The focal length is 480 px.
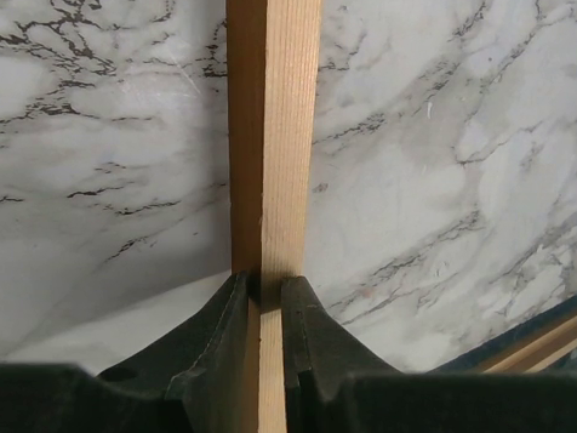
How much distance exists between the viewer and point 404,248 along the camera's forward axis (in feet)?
0.689

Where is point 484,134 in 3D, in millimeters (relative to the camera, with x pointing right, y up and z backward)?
(82, 35, -200)

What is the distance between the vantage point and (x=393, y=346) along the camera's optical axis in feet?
0.819

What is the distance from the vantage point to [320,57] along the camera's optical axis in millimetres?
139

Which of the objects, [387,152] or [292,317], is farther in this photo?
[387,152]

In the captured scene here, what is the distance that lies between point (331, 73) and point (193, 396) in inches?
4.29

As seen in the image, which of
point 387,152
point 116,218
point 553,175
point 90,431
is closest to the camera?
point 90,431

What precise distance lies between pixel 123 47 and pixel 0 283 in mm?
67

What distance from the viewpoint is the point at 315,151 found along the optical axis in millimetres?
155

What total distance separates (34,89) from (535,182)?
23.2cm

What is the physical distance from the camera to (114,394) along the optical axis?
0.040 meters

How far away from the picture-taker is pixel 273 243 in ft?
0.451

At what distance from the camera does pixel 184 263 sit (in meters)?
0.149

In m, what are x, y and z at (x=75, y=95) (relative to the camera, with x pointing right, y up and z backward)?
(-0.049, 0.028, -0.108)

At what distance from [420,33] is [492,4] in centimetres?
3.4

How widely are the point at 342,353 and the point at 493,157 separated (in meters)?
0.161

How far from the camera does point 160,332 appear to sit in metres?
0.157

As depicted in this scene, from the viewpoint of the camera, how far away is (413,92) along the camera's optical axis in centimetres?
16.6

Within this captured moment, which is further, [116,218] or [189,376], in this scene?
[116,218]

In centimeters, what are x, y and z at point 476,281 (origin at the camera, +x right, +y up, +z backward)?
(10.6, -3.7, -26.6)

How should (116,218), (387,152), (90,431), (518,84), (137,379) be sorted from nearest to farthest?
1. (90,431)
2. (137,379)
3. (116,218)
4. (387,152)
5. (518,84)

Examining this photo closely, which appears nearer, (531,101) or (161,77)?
(161,77)

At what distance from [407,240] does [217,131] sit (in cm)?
11.0
